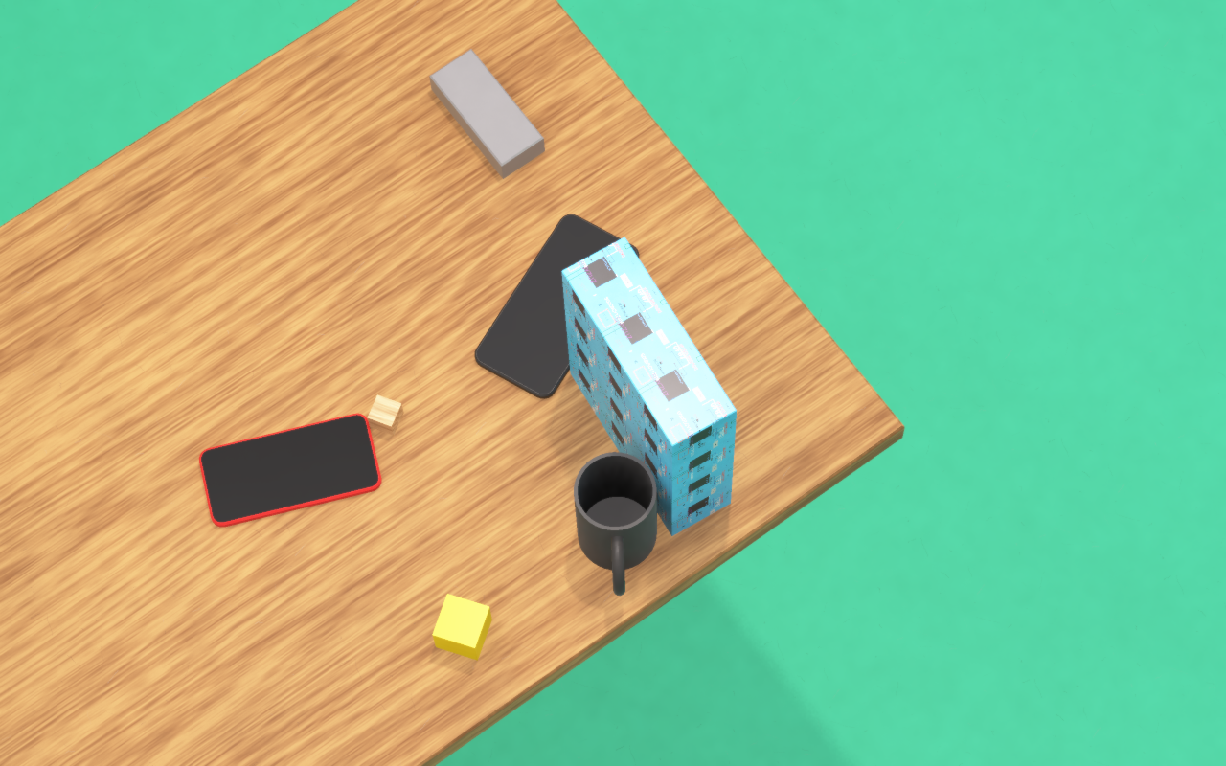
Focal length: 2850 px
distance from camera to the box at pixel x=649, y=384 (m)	2.16
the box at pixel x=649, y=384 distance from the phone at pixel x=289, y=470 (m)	0.37
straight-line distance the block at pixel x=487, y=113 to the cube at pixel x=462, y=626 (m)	0.46
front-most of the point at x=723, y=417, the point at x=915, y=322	point at x=723, y=417
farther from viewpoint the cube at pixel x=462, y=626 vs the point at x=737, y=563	point at x=737, y=563
